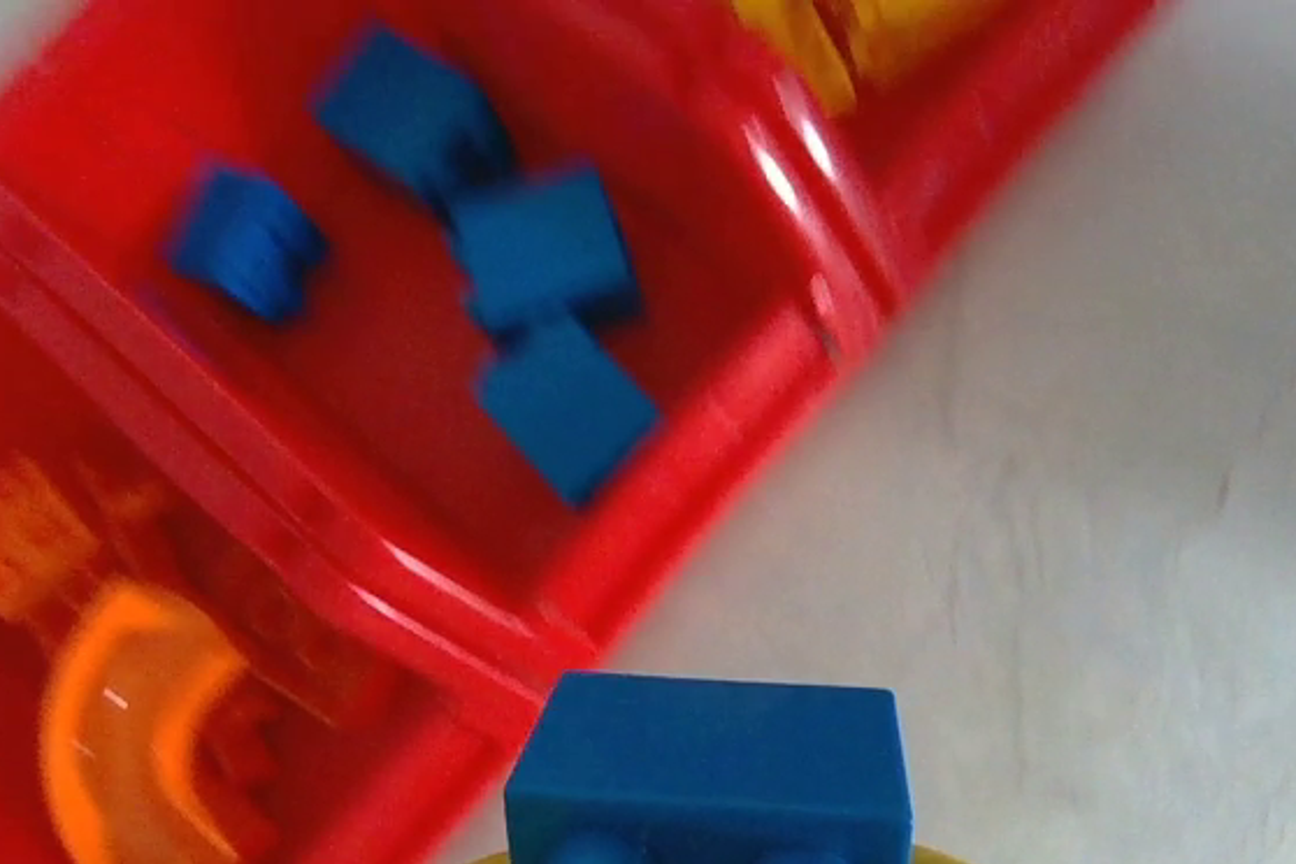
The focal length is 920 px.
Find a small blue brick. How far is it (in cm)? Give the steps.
Location: (558, 396)
Edge pixels: (512, 347), (619, 463)
Size in the image = sqrt((619 - 512)**2 + (463 - 347)**2) = 158 px
Actual size ~ 4.0 cm
Depth = focal length * actual size / size in the image = 920 * 4.0 / 158 = 23.3 cm
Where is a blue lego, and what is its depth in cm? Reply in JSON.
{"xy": [714, 830], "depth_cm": 7.3}
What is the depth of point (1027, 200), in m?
0.25
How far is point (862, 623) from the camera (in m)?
0.24
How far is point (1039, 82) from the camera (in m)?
0.21
